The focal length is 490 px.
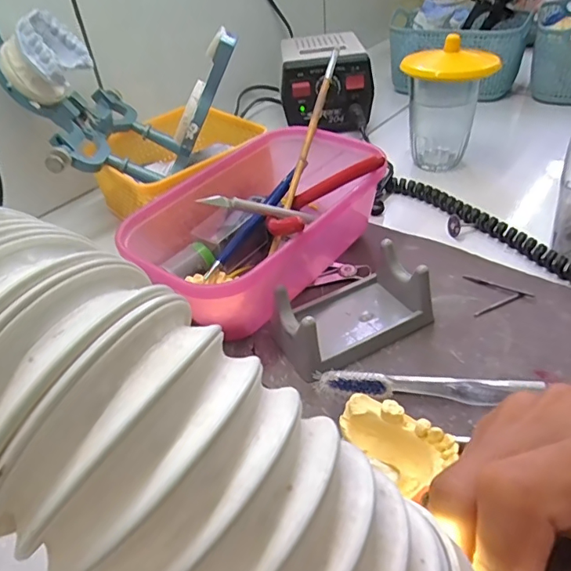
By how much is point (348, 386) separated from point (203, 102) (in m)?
0.263

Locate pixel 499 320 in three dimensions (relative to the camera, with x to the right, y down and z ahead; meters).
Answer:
(0.139, 0.023, 0.318)

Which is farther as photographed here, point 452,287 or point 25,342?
point 452,287

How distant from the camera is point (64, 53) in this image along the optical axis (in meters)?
0.407

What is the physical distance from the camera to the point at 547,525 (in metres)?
0.123

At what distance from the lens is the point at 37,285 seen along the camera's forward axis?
89 millimetres

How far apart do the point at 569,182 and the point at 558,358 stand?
0.615 ft

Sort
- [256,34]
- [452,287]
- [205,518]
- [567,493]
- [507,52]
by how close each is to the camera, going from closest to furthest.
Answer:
1. [205,518]
2. [567,493]
3. [452,287]
4. [507,52]
5. [256,34]

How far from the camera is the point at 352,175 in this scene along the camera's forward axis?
1.159 feet

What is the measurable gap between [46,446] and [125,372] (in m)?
0.017

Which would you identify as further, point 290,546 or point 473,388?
point 473,388

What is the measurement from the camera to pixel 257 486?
0.086 m

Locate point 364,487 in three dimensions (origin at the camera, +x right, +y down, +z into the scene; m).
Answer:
(0.016, 0.042, 0.102)

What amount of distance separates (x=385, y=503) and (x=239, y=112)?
60.8cm

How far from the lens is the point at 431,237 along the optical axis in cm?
39.8

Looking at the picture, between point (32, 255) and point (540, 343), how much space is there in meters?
0.293

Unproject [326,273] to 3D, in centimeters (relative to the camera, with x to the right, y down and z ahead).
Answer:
(3.0, -0.9, 36.6)

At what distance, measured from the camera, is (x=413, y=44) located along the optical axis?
2.009 feet

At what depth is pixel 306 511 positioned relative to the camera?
0.089 m

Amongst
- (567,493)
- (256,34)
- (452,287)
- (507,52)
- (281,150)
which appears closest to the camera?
(567,493)

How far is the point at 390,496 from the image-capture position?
0.111 m

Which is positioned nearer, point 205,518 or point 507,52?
point 205,518

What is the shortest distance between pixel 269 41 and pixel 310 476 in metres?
0.678
